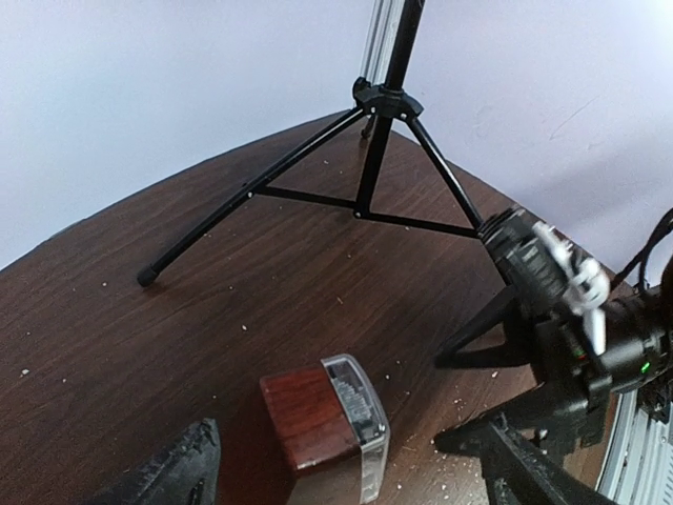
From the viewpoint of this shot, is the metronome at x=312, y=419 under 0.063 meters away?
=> no
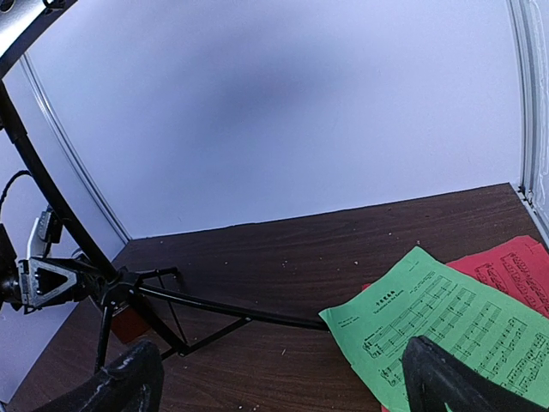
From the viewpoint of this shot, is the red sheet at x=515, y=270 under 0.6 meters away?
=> yes
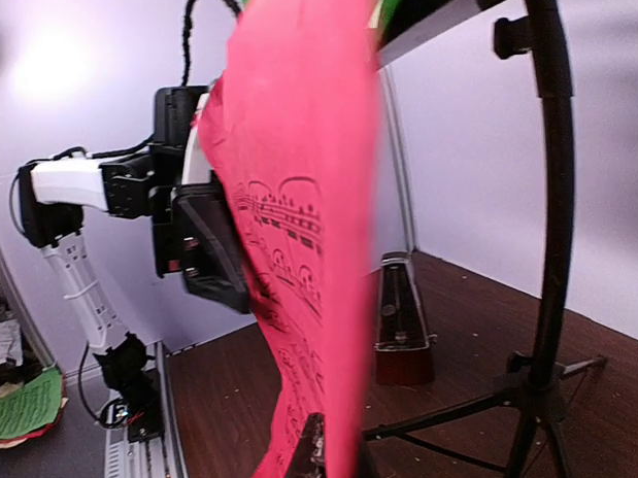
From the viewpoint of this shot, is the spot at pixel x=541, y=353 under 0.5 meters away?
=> yes
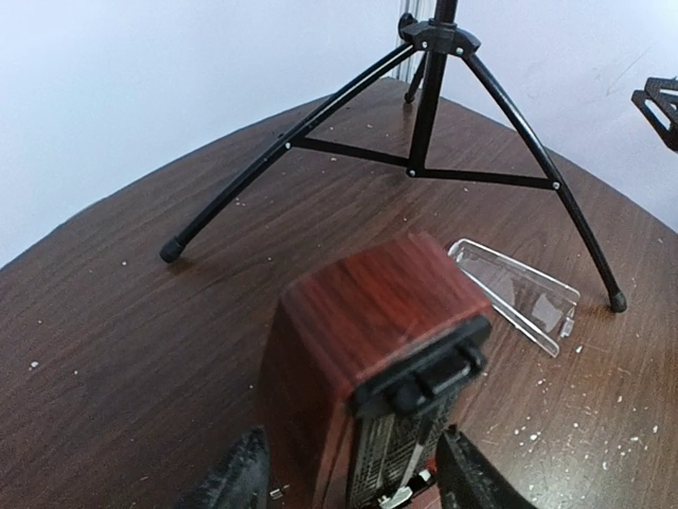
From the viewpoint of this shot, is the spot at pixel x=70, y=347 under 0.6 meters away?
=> yes
